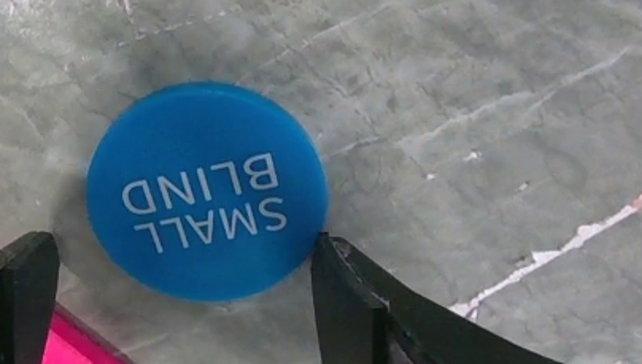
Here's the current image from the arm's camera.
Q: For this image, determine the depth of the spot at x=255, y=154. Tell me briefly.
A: Roughly 136 mm.
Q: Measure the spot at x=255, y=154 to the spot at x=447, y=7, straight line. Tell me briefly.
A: Roughly 46 mm.
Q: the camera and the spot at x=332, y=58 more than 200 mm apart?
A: no
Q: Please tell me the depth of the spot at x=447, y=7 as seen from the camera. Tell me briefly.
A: That's 133 mm.
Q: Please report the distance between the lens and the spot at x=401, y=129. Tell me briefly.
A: Close to 144 mm.
